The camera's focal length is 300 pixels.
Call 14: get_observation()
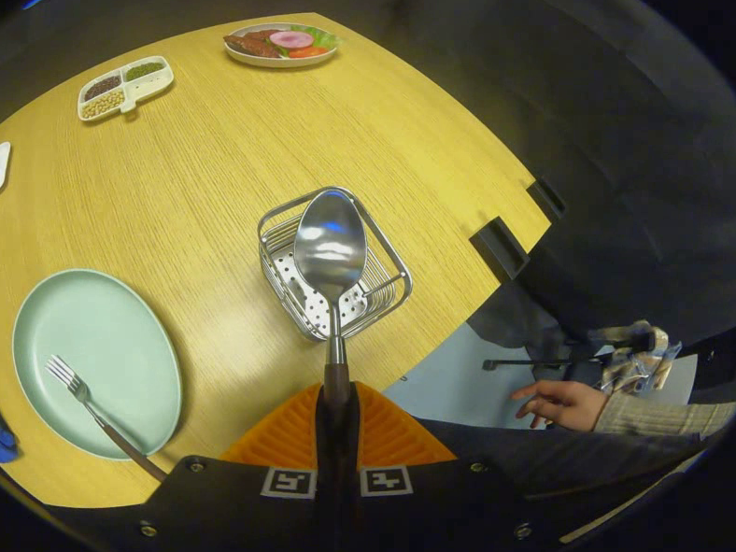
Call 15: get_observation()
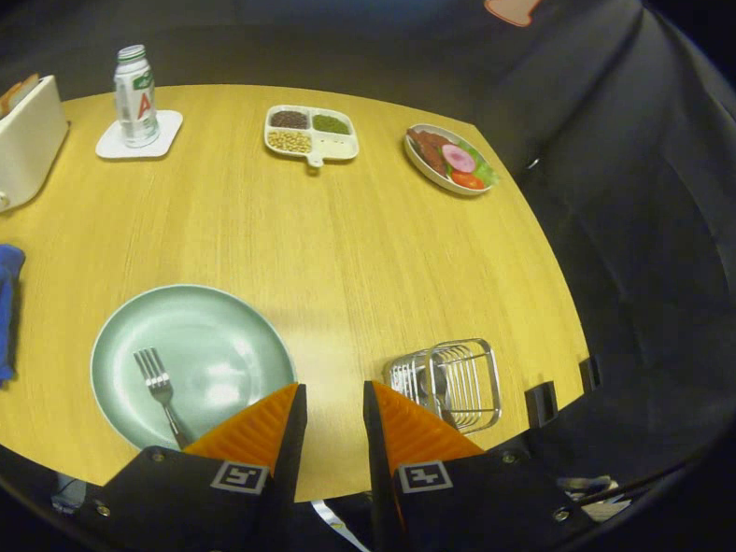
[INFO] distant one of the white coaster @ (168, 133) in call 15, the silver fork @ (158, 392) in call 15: The white coaster.
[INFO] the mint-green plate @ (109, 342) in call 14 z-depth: 18.4 cm.
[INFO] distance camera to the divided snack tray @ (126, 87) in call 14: 25.0 cm.
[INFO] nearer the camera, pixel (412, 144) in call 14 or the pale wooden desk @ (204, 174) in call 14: The pale wooden desk @ (204, 174) in call 14.
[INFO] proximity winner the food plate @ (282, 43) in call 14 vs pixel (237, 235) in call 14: Pixel (237, 235) in call 14.
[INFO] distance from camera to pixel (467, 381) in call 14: 110.2 cm.
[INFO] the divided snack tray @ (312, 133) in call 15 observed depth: 45.6 cm.
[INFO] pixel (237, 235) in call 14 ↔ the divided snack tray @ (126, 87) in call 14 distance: 38.1 cm.
